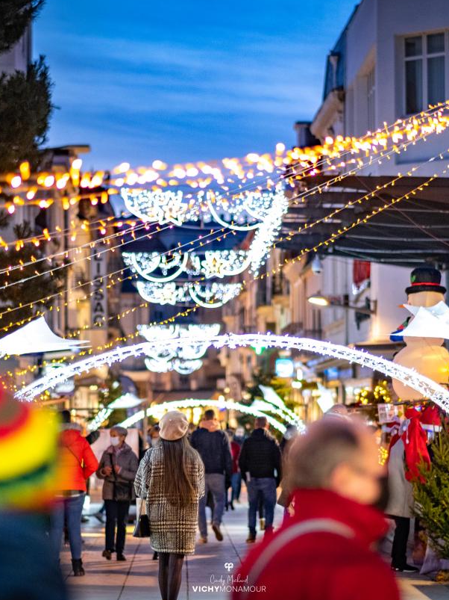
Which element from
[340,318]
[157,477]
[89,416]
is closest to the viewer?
[157,477]

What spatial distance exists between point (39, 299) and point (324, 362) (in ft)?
91.3

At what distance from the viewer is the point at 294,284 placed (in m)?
64.7

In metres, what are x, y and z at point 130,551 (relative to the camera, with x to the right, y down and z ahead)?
(-1.39, 3.71, 18.19)

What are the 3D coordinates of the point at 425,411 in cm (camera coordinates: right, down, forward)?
(252, 139, 1542)

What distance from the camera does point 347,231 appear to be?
22083 millimetres

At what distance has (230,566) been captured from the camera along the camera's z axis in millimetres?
15298

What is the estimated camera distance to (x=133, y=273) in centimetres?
2449

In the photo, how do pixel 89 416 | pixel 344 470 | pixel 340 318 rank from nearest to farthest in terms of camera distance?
pixel 344 470 < pixel 89 416 < pixel 340 318

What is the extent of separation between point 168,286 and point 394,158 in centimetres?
619

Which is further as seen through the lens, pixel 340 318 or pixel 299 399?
pixel 299 399

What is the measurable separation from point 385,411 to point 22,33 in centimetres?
769

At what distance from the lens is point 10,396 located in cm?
427

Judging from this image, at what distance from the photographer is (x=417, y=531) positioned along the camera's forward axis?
1594cm

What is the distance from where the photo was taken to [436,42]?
95.0 ft

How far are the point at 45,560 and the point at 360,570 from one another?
0.87m

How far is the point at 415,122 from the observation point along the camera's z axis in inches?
726

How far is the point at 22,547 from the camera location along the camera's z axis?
11.1 feet

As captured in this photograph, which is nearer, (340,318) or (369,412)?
(369,412)

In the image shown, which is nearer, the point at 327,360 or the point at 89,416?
the point at 89,416

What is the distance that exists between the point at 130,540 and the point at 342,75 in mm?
22335

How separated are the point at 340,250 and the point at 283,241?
2323 mm

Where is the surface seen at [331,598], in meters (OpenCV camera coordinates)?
(0.28, 0.78, 3.23)
